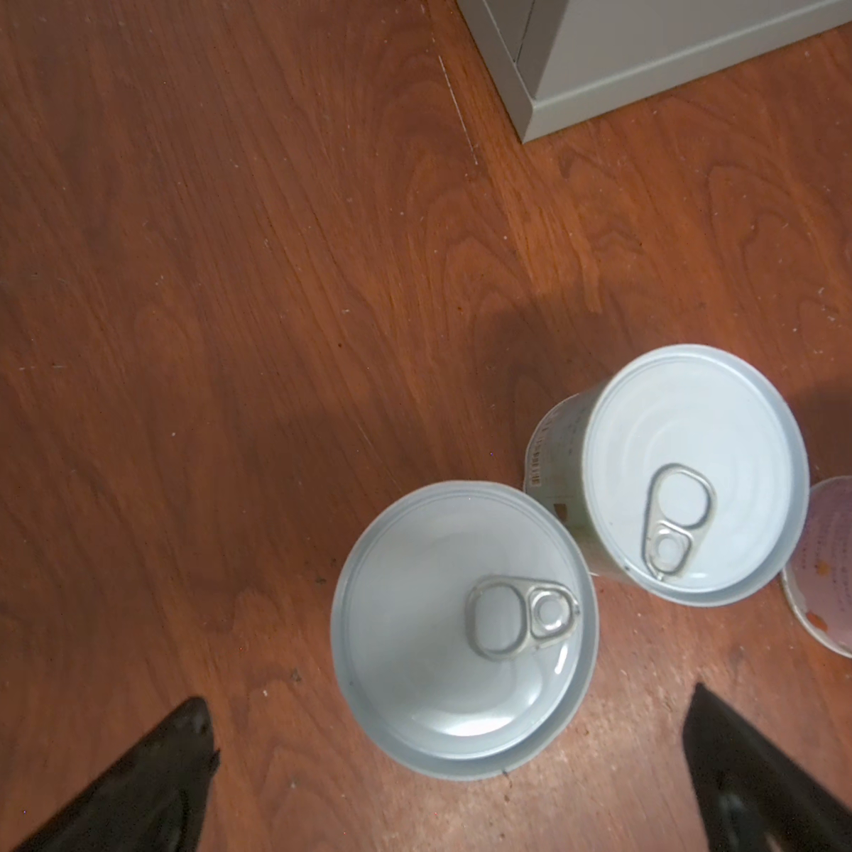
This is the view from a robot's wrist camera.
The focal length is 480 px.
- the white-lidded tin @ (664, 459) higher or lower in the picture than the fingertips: higher
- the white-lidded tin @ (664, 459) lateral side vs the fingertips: right
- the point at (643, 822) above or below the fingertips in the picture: below
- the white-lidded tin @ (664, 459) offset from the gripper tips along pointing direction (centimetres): 7
